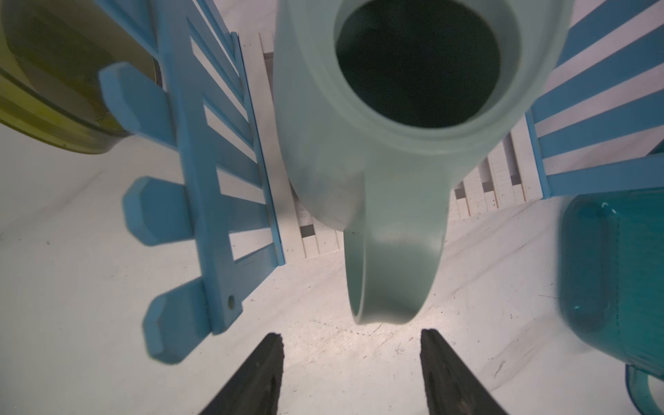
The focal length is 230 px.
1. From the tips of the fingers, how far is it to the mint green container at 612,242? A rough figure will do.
Approx. 31 centimetres.
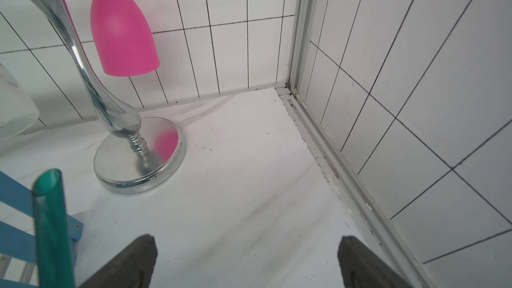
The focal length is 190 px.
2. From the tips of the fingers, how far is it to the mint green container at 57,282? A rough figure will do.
Approx. 11 centimetres.
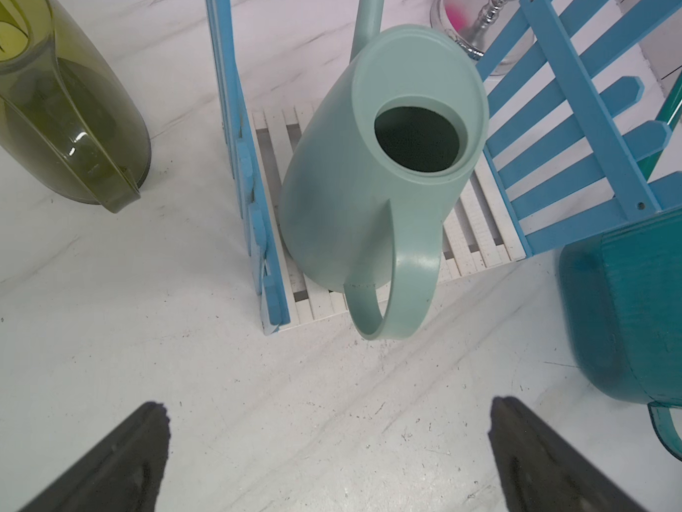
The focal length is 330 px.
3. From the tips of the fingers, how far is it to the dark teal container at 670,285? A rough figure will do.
Approx. 34 centimetres.
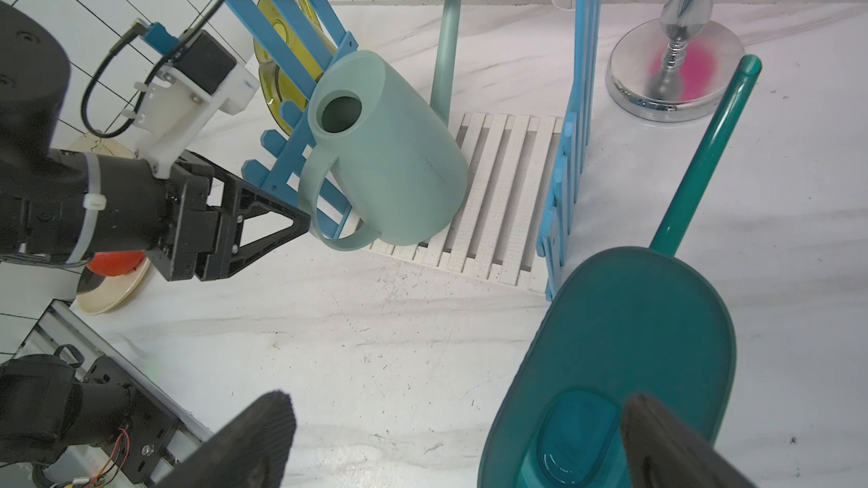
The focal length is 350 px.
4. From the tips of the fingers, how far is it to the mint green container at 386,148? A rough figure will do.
Approx. 25 centimetres.
